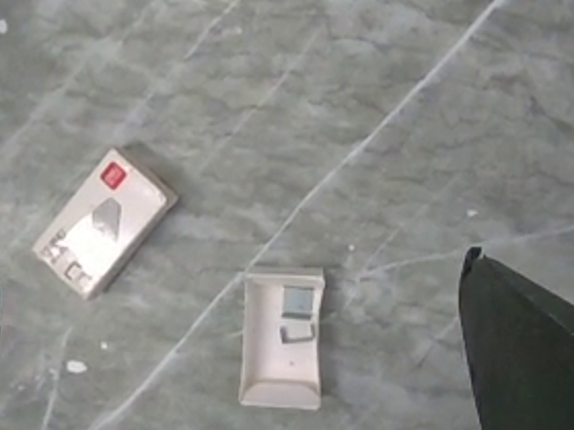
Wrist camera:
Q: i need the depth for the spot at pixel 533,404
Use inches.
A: Approximately 4.4 in.
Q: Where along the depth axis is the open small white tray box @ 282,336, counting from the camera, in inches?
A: Approximately 12.8 in.
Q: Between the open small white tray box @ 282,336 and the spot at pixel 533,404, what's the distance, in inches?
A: Approximately 8.6 in.
